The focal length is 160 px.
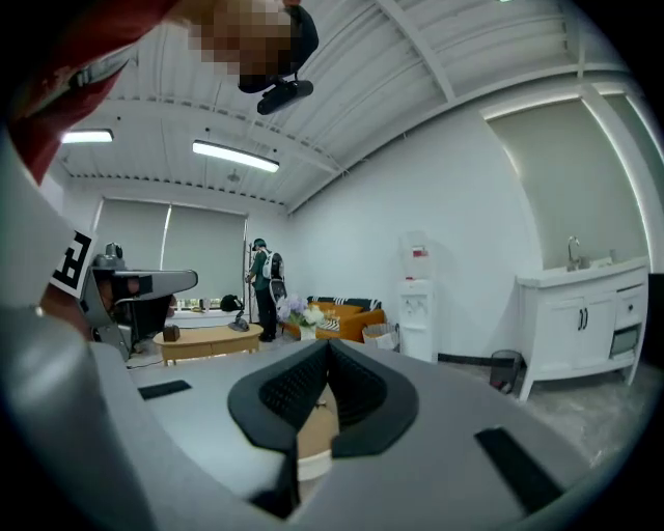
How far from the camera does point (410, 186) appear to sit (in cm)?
163.6

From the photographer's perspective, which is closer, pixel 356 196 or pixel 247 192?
pixel 356 196

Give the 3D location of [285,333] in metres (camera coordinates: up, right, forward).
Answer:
(-1.348, -0.840, 2.712)

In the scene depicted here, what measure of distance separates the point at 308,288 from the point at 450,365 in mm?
2635

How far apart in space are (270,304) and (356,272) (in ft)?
4.766

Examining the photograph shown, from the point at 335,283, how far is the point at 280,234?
217.3cm

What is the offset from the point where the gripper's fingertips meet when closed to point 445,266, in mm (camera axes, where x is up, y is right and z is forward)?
(12, 1134, 1216)

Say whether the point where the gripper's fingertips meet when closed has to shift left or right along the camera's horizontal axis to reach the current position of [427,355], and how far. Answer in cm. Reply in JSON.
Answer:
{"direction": "right", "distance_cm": 85.0}

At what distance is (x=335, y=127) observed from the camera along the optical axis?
1745 millimetres

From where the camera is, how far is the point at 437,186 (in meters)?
1.394

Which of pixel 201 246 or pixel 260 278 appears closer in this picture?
pixel 260 278

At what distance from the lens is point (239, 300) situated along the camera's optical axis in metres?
3.217

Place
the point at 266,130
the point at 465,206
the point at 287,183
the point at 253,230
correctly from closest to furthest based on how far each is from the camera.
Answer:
the point at 465,206
the point at 266,130
the point at 287,183
the point at 253,230

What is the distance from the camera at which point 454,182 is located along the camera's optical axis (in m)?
1.246

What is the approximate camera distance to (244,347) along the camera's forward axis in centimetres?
114.7

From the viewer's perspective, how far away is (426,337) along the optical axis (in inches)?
44.24

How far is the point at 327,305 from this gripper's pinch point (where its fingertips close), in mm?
2353

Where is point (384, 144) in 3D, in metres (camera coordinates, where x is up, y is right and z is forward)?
(1.738, 0.798, 1.918)

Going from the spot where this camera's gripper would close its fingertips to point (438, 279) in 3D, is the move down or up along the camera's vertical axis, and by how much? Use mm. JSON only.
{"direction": "down", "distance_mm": 124}

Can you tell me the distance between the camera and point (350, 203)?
94.76 inches

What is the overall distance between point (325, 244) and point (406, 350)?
211.0cm

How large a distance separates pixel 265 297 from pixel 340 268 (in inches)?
50.78

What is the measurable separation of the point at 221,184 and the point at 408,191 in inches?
136.67

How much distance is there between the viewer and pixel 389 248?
6.024 ft

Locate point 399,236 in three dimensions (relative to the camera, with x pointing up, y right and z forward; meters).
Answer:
(0.249, 0.695, 1.472)

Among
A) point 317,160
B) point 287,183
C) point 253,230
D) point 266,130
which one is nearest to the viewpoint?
point 266,130

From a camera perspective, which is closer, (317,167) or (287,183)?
(317,167)
